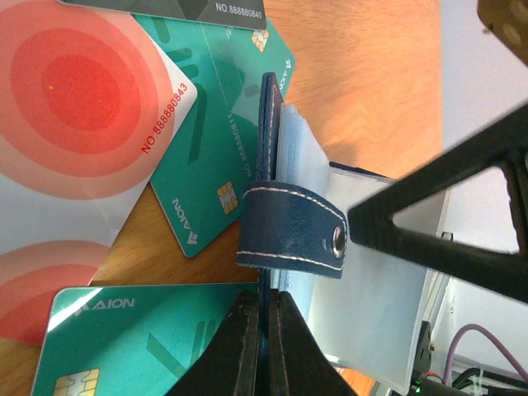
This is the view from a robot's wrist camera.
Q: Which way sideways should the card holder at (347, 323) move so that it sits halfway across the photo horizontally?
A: left
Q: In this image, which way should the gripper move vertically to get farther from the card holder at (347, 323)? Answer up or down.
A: up
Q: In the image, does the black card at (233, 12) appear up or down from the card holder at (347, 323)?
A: up
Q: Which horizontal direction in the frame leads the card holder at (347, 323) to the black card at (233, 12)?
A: left
